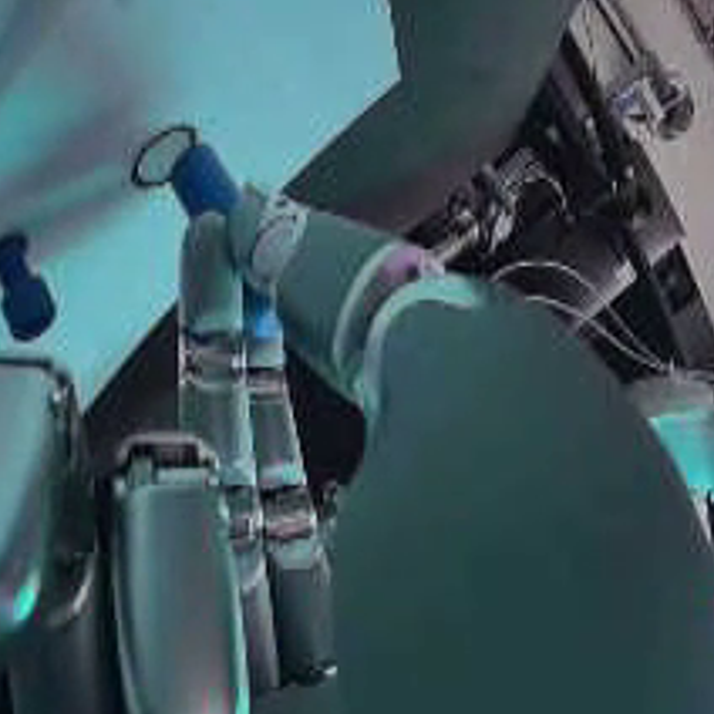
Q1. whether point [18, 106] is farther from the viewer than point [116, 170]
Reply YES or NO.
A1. NO

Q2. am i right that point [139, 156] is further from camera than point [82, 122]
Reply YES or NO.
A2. YES

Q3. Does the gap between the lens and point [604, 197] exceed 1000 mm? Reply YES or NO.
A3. NO

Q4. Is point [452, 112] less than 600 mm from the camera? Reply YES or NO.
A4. YES

